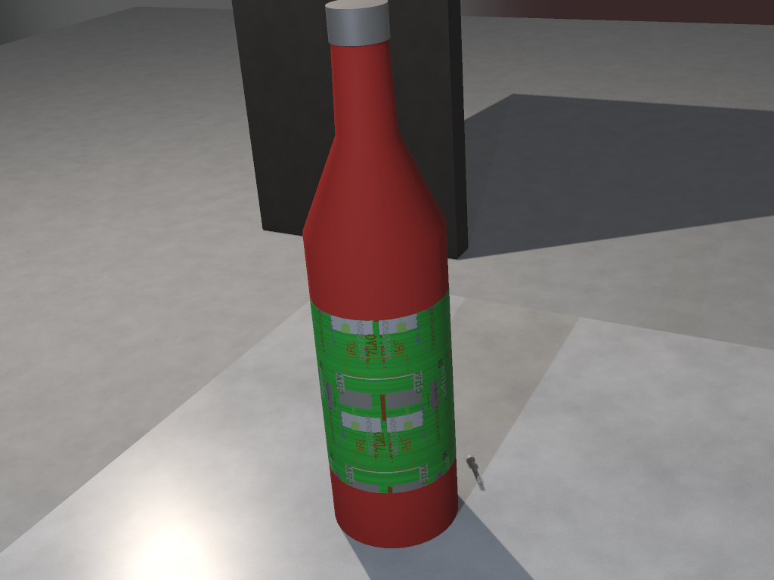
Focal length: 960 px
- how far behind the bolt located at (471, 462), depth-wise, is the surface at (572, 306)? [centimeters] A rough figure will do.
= 146
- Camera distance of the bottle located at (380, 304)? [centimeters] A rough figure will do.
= 48
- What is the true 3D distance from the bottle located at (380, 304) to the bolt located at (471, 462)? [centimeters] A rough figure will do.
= 18
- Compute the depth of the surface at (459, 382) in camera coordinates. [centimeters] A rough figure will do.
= 71
